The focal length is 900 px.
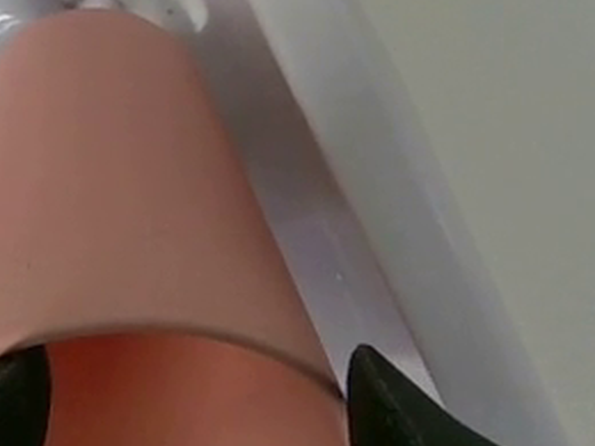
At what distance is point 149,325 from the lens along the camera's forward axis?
0.130 m

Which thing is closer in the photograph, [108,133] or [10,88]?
[108,133]

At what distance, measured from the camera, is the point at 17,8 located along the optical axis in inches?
10.28

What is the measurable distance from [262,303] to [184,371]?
1.91 inches

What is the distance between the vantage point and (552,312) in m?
0.261

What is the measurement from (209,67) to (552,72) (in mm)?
96

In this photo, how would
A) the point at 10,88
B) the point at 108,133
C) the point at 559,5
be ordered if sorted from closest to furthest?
the point at 108,133 < the point at 10,88 < the point at 559,5

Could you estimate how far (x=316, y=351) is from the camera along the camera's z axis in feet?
0.489

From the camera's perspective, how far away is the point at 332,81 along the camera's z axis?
0.152 metres

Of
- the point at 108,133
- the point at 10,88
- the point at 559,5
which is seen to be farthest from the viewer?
the point at 559,5

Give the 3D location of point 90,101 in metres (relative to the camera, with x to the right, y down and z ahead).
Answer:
(-0.042, -0.024, 0.180)

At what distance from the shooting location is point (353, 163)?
0.503 feet

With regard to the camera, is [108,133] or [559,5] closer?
[108,133]

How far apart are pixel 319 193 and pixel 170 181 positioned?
0.103 metres

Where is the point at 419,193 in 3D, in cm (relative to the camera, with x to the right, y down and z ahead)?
(2.0, -0.5, 15.3)

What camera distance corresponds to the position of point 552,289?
0.260m

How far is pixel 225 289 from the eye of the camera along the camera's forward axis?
0.143m

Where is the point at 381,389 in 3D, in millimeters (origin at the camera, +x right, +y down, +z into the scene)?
(11, 22, 120)

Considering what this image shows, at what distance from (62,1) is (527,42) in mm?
134

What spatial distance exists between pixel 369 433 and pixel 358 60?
6.2 cm

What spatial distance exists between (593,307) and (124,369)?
13.9 centimetres

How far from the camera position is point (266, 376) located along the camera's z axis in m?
0.173
